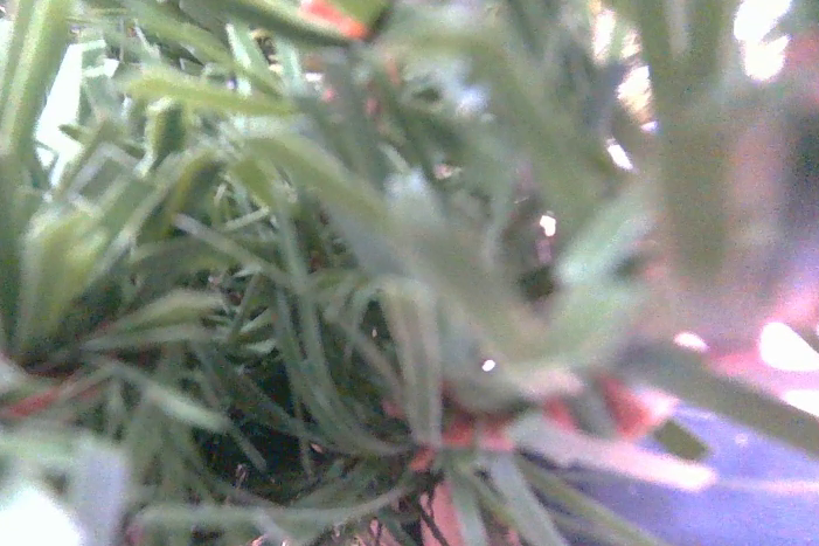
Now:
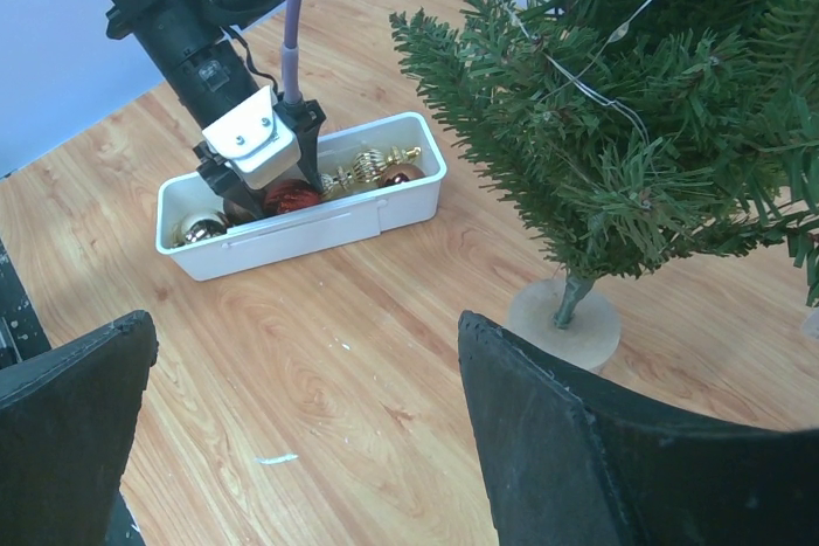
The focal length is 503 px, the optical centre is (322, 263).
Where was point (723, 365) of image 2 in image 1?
out of view
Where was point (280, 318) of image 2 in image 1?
out of view
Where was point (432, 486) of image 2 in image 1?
out of view
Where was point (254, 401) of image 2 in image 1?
out of view
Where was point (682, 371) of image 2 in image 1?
out of view
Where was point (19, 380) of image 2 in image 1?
on the gripper
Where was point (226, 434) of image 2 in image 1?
out of view
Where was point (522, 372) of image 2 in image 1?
on the gripper
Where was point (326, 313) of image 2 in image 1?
out of view
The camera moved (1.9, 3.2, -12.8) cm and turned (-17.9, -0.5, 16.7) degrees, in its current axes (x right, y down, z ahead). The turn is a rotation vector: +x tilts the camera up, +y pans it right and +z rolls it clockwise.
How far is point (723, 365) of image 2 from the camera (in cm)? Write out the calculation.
Same point in image 1: out of view, so can't triangulate
Estimated depth ≈ 35.8 cm
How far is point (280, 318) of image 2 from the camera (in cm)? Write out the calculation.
Same point in image 1: out of view, so can't triangulate
Estimated depth ≈ 45.8 cm
